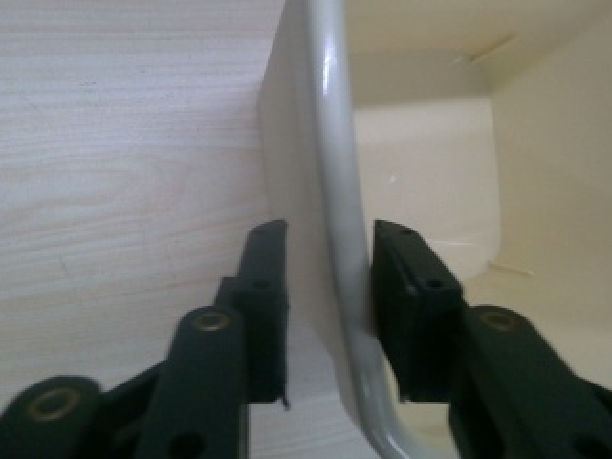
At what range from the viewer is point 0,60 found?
0.195 metres

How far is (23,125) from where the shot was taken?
19.9 cm

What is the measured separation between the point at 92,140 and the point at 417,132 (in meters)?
0.184

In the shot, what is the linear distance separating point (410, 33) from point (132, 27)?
5.87 inches

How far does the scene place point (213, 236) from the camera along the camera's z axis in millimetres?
226

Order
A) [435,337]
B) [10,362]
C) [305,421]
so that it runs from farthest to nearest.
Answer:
[305,421], [10,362], [435,337]

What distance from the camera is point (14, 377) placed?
0.206 metres

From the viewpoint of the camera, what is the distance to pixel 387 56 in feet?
0.815

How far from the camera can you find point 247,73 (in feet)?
0.738

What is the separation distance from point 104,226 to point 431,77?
20.8 centimetres

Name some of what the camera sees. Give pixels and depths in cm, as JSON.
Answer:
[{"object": "bin wall", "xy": [419, 144], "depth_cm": 25.6}]

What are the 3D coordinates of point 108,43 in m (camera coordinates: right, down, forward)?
(-0.101, -0.095, 0.206)

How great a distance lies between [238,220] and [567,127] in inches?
7.28

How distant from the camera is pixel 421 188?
0.258 m

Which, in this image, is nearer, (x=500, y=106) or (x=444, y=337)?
(x=444, y=337)

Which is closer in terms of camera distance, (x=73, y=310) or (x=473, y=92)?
(x=73, y=310)

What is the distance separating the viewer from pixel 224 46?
22.1cm

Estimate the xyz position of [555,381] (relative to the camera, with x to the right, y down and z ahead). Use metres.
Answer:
(0.035, 0.021, 0.060)
